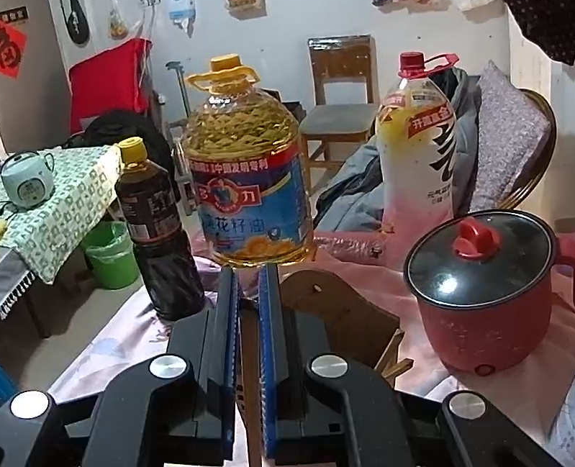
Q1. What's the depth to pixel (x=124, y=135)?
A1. 7.8 feet or so.

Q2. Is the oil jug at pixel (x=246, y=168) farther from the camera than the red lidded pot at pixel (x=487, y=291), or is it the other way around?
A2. the oil jug

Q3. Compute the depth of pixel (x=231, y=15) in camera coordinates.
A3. 7.9 feet from the camera.

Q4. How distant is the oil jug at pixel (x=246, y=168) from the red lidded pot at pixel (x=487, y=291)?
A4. Looks like 1.1 feet.

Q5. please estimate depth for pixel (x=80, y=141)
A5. Approximately 7.8 feet.

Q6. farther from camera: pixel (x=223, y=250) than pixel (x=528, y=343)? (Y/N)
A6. Y

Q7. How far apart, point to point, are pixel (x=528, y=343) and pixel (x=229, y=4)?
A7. Roughly 8.1 feet in a straight line.

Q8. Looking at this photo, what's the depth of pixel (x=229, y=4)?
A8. I'd estimate 7.6 feet.

